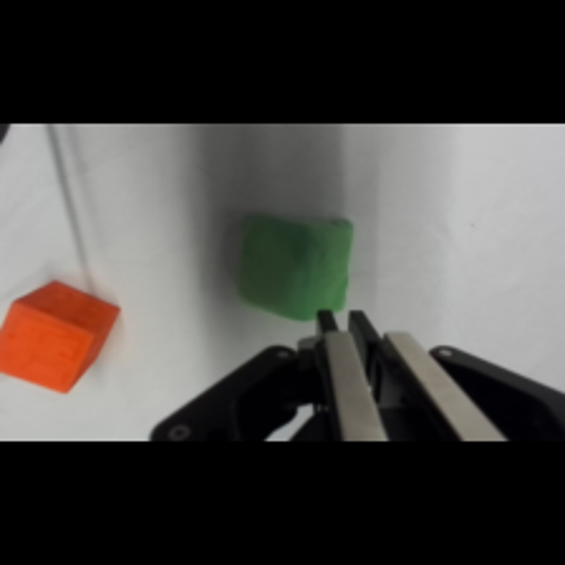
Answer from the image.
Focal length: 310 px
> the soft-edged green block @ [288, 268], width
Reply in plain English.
8.6 centimetres wide.
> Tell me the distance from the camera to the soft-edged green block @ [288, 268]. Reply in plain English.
Depth: 23.0 centimetres.
